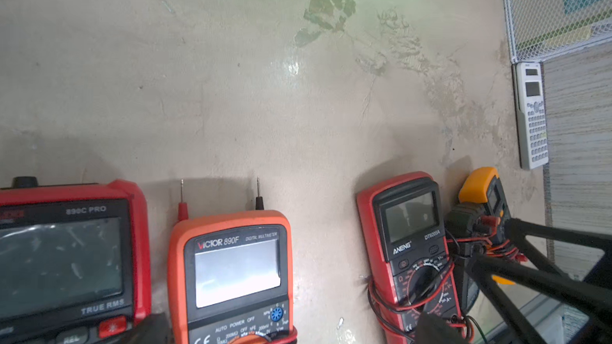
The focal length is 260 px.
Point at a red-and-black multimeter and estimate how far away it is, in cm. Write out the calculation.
Location: (400, 205)
Endpoints: (374, 282), (450, 268)
Apparent span = sqrt((450 - 374)^2 + (282 - 268)^2) = 77 px
True span ≈ 8.2 cm
Depth = focal length * true span / apparent span = 260 * 8.2 / 77 = 27.7 cm
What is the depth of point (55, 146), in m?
0.16
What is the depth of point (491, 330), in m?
0.40
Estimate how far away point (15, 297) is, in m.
0.11
